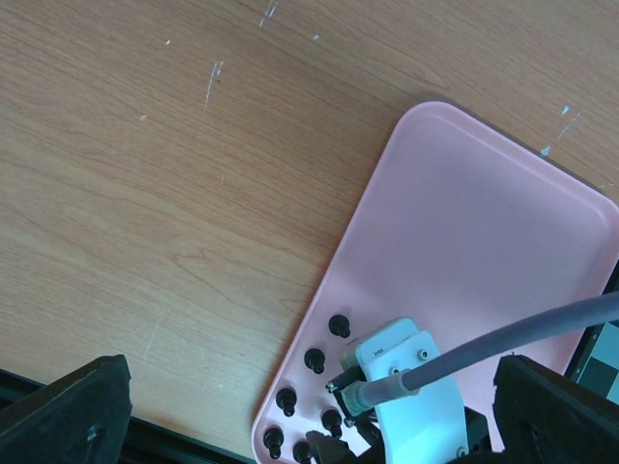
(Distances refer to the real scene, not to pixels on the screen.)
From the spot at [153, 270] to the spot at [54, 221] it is 3 in.
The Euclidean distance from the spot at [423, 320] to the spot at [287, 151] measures 7 in.
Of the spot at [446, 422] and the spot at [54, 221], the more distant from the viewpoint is the spot at [54, 221].
